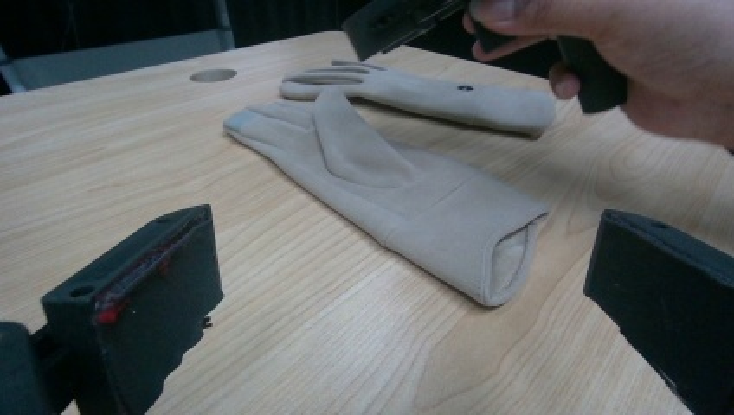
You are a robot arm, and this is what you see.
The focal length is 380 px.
Work out how far the surface at x=608, y=353 is from the surface at x=70, y=71.
67.9 inches
Distance of the surface at x=407, y=31 relative to the surface at x=399, y=201?
3.6 inches
what's the real distance the surface at x=295, y=351 to the surface at x=250, y=369
0.7 inches
Which of the surface at x=295, y=351 or the surface at x=620, y=293 is the shorter distance from the camera?
the surface at x=620, y=293
